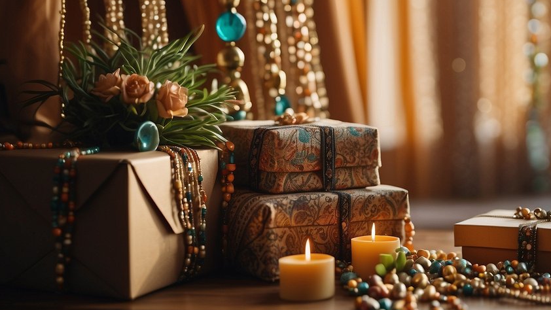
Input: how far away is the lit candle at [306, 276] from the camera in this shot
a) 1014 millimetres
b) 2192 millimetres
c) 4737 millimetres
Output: a
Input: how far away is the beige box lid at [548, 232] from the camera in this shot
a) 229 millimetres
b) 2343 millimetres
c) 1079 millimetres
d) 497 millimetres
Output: c
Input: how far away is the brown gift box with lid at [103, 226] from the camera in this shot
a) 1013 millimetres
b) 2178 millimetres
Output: a
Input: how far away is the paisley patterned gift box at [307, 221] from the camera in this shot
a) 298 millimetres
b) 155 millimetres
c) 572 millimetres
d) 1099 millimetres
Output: d
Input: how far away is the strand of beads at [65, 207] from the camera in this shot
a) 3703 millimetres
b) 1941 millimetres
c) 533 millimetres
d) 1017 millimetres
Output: d
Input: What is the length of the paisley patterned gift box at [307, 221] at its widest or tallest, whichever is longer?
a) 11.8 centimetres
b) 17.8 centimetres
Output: b
